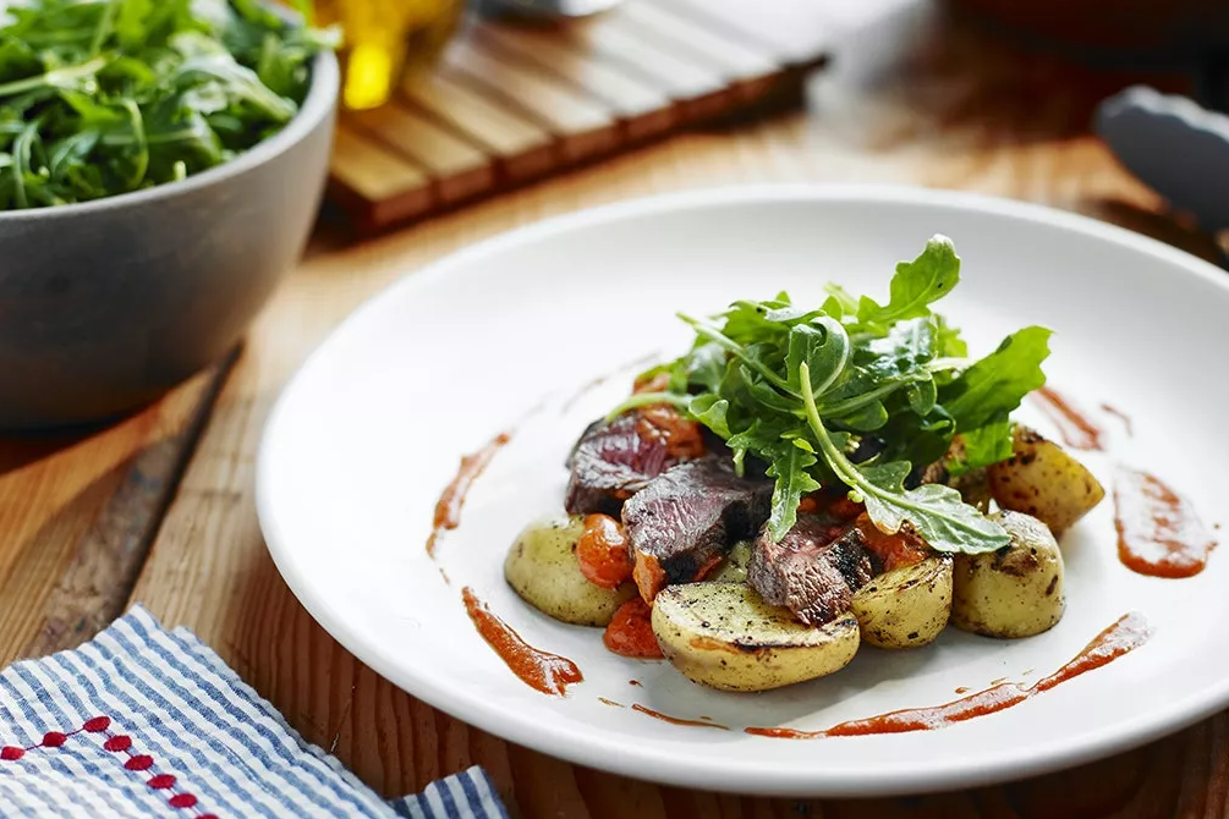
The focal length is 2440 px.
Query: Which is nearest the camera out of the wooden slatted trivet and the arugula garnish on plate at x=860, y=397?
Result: arugula garnish on plate
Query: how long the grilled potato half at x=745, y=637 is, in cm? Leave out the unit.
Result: 4.5
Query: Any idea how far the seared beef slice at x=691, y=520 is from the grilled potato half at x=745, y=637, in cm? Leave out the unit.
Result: 3.8
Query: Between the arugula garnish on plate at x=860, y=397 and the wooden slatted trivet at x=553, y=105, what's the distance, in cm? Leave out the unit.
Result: 29.5
